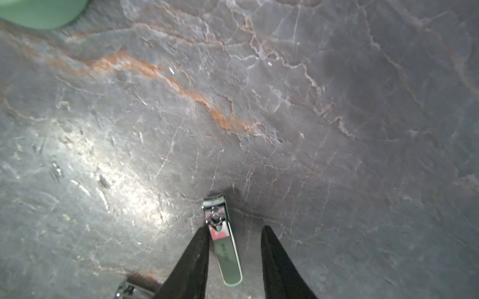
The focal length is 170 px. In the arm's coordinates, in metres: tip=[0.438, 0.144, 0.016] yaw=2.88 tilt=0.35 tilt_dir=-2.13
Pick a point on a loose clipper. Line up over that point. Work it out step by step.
Loose clipper: at (226, 253)
Spot straight below the gripper: (235, 234)
Error right in the image: about -0.006 m
Error up in the image: about -0.011 m
Image right, in the arm's axes = (cos(yaw), sin(yaw)) = (cos(2.88), sin(2.88)) = (-0.966, 0.259)
Image up, in the arm's axes = (-sin(yaw), cos(yaw)) = (-0.259, -0.966)
Move = error right * image right + error up * image up = -0.006 * (-0.966, 0.259) + (-0.011) * (-0.259, -0.966) = (0.009, 0.009) m
New position = tip + move = (0.438, 0.144) + (0.009, 0.009) = (0.447, 0.153) m
Length of the move = sqrt(0.009^2 + 0.009^2) = 0.013 m
Already lined up (within 0.02 m)? 0.013 < 0.02, so yes
